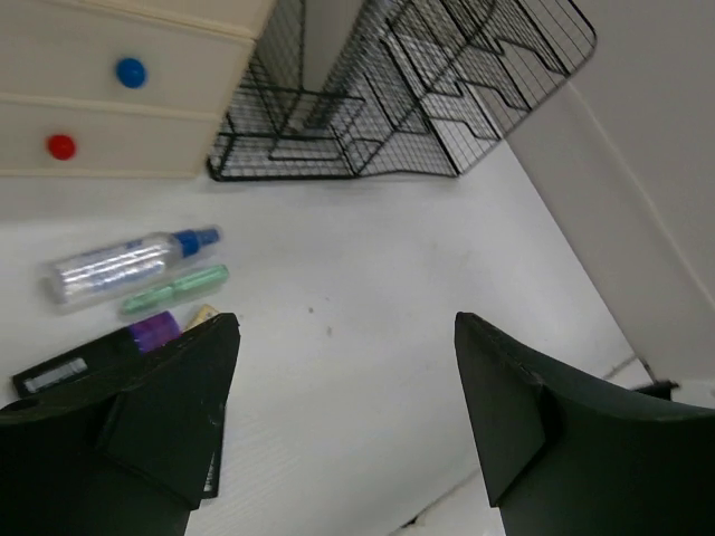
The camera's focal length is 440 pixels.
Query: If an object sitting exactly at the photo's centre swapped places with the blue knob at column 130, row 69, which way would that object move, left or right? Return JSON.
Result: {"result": "left"}
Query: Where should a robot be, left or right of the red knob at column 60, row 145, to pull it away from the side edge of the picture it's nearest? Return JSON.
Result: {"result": "right"}
